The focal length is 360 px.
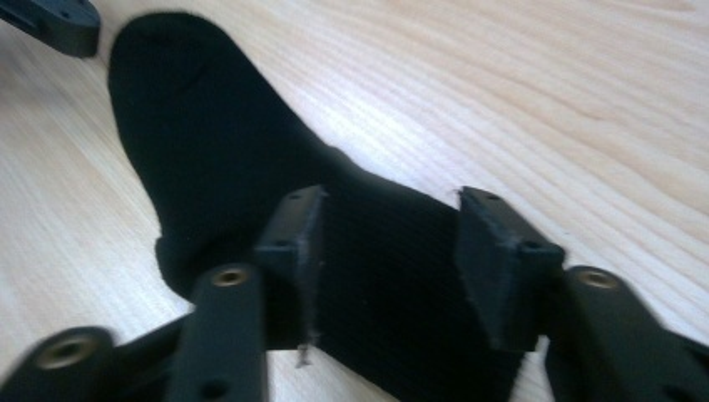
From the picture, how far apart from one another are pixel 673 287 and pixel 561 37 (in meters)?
0.132

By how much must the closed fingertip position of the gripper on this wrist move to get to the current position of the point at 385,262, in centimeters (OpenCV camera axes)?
(0.2, 1.5, 1.4)

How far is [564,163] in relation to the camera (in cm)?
16.1

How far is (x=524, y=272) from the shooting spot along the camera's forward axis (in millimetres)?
70

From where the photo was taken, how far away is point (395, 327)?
111 millimetres

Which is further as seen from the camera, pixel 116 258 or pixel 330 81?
pixel 330 81

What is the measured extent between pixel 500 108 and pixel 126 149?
0.617 ft

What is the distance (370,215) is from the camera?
142mm

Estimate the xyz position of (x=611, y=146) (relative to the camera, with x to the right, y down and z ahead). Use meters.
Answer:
(0.116, -0.024, 0.162)

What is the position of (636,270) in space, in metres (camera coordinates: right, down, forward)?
(0.109, 0.027, 0.139)

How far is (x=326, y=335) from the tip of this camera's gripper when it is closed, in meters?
0.042

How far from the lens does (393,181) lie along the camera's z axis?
0.528 feet

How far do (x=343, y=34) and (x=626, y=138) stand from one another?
0.499 ft

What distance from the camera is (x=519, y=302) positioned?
0.072 metres

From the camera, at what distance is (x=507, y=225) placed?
7.8cm

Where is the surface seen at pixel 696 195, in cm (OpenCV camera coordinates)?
(14.2, -0.2, 15.0)

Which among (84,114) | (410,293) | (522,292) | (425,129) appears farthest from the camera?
(84,114)

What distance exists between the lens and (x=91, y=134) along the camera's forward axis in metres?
0.191

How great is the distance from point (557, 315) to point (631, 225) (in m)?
0.111

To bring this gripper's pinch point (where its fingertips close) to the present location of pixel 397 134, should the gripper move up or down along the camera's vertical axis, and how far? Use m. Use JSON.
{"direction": "up", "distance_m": 0.038}

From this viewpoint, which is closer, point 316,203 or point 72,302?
point 316,203

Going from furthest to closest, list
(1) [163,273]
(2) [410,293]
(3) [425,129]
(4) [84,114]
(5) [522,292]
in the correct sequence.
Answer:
(4) [84,114] > (3) [425,129] > (1) [163,273] > (2) [410,293] > (5) [522,292]

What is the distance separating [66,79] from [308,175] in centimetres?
16.6

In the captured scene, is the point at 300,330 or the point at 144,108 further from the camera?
the point at 144,108

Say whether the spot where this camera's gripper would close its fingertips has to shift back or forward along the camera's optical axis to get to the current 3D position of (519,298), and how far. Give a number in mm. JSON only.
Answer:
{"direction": "back", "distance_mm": 40}

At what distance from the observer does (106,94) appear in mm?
203

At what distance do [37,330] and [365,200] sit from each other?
0.145m
